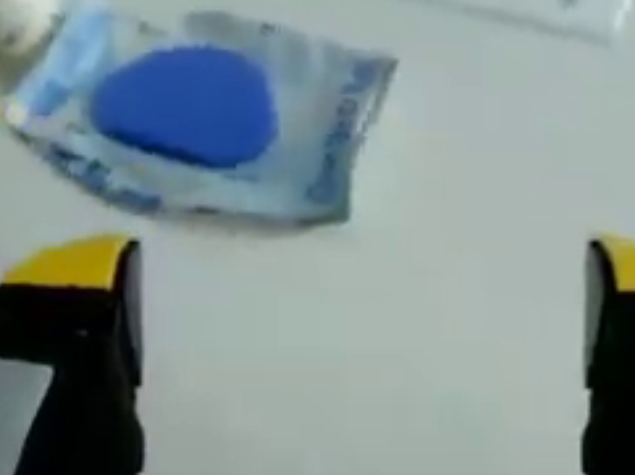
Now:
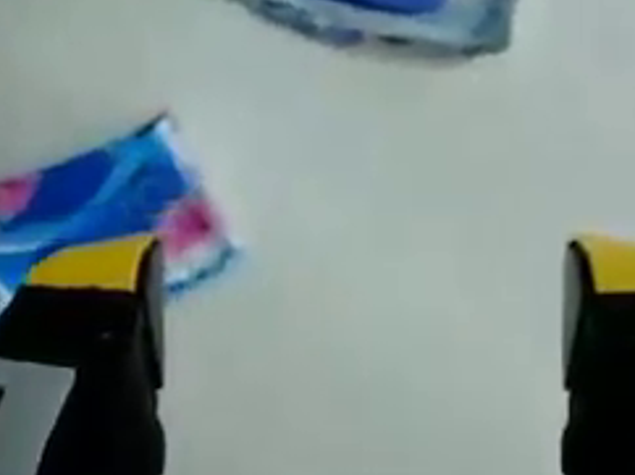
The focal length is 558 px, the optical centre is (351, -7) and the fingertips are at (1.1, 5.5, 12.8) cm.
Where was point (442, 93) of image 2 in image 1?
[271, 272]
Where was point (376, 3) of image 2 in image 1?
[183, 153]
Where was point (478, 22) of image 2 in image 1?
[315, 175]
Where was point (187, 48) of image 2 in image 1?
out of view
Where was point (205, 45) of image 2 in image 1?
out of view
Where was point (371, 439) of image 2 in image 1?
out of view
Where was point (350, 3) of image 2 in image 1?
[152, 153]
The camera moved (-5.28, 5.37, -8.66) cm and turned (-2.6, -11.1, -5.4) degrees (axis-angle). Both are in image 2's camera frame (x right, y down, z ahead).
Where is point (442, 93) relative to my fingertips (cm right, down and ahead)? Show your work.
In image 1: (271, 272)
Lens distortion: too large to triangulate
Depth ~ 30.0 cm
Right of the camera ~ 5.0 cm
Down from the camera ~ 5.5 cm
From the fingertips = (right, down, depth) - fingertips = (5.0, 5.5, 30.0) - (1.1, 5.5, 12.8) = (3.9, 0.0, 17.2) cm
Between the fingers? no
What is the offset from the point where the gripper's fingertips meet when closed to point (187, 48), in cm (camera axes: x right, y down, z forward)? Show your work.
In image 1: out of view, so can't triangulate
Depth ~ 36.0 cm
Right of the camera ~ -11.0 cm
Down from the camera ~ 3.7 cm
From the fingertips = (right, down, depth) - fingertips = (-11.0, 3.7, 36.0) - (1.1, 5.5, 12.8) = (-12.1, -1.8, 23.2) cm
Between the fingers? no
